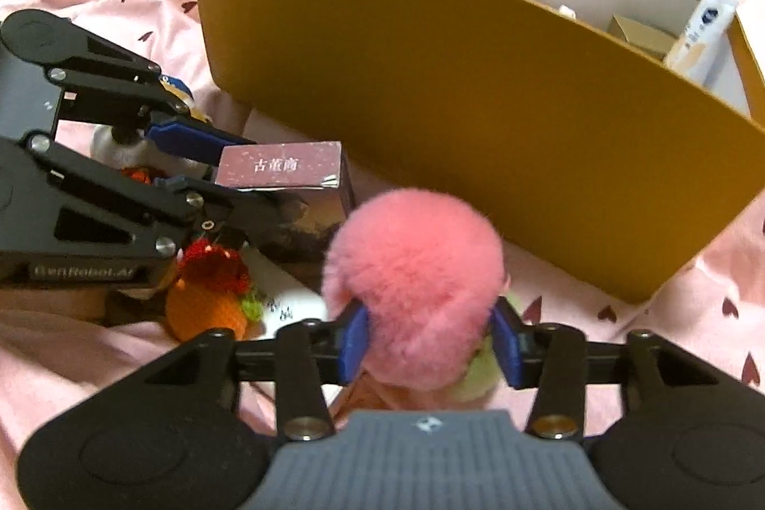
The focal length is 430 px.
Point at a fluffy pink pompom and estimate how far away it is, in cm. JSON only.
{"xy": [415, 254], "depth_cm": 12.8}
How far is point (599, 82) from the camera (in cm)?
13.1
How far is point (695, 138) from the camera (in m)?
0.124
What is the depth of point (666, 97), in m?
0.121
